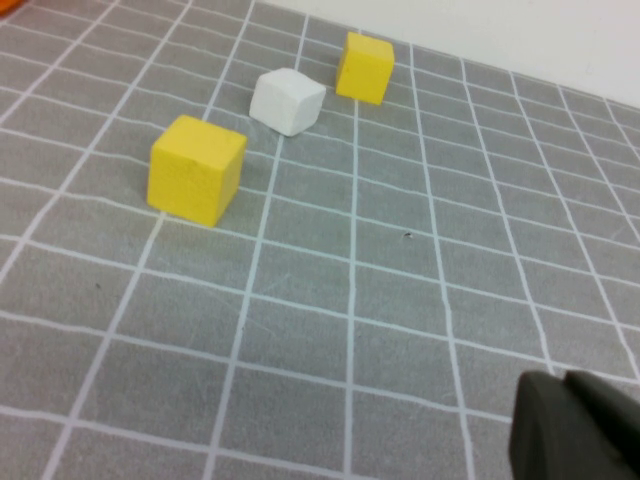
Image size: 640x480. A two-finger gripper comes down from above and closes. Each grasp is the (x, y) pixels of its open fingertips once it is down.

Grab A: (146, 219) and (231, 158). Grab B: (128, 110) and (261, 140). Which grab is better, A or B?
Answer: A

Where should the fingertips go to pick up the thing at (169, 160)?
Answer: [[140, 167], [249, 206]]

